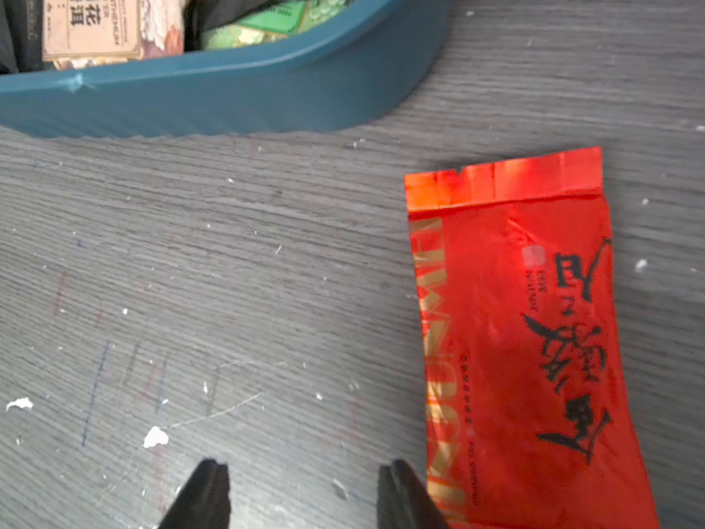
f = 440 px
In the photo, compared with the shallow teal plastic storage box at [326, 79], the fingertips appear lower.
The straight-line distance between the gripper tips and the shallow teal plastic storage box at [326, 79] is 3.6 inches.
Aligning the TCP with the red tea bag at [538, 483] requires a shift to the right.
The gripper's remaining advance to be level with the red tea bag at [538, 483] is 0.4 inches.
